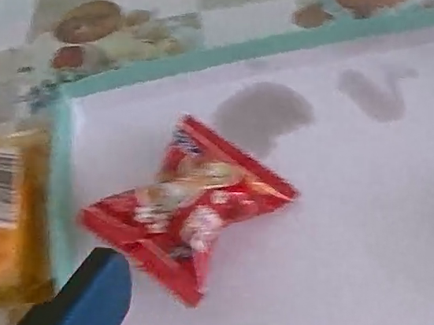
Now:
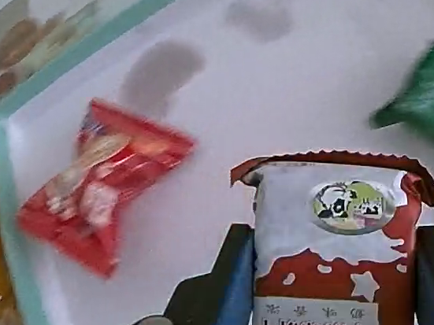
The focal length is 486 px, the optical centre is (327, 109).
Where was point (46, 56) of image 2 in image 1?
[129, 49]
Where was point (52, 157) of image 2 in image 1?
[127, 159]
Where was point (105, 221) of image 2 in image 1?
[203, 248]
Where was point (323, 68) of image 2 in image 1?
[426, 158]
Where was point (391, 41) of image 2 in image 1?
out of view
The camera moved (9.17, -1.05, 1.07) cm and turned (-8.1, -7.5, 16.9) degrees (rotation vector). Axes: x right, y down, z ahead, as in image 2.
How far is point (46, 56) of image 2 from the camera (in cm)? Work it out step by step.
In image 1: (129, 49)
Lens distortion: too large to triangulate
Depth ≈ 29.8 cm
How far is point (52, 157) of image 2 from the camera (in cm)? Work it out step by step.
In image 1: (127, 159)
Lens distortion: too large to triangulate
Depth ≈ 26.3 cm
